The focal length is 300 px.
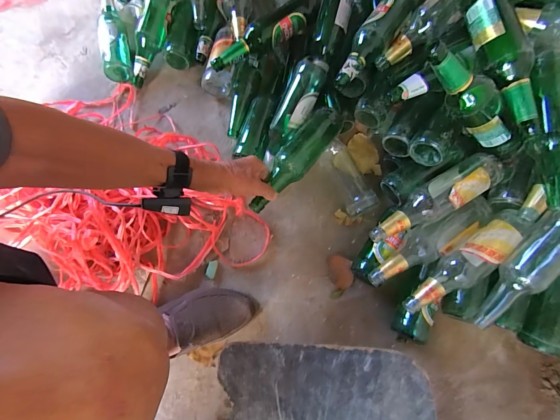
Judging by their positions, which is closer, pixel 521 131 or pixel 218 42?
pixel 521 131

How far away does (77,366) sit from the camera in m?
0.15

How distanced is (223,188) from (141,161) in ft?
0.44

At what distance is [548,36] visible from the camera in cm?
51.1

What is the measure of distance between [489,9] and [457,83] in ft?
0.50

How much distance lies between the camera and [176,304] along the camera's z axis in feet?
1.91

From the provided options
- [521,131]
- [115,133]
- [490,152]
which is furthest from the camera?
[490,152]

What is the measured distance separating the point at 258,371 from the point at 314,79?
0.56m

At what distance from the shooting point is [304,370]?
402 millimetres

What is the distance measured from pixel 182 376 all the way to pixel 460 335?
1.825 ft

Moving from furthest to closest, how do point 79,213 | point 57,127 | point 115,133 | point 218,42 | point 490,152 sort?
point 218,42
point 79,213
point 490,152
point 115,133
point 57,127

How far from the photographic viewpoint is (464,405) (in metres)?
0.57

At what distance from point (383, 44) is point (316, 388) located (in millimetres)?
635

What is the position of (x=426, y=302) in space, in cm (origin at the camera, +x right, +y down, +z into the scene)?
(25.3, 16.0, 52.3)

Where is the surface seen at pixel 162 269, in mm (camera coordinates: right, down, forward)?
(-248, 126, 636)

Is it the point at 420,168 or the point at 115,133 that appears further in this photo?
the point at 420,168

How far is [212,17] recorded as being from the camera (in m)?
0.77

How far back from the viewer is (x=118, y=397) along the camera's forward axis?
0.15 metres

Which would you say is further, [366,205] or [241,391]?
[366,205]

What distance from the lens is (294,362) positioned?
403 millimetres

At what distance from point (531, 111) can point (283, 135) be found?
419 millimetres

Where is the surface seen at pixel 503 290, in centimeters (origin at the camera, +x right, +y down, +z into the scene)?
(36.4, 13.1, 49.1)

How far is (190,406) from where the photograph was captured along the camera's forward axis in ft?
1.87
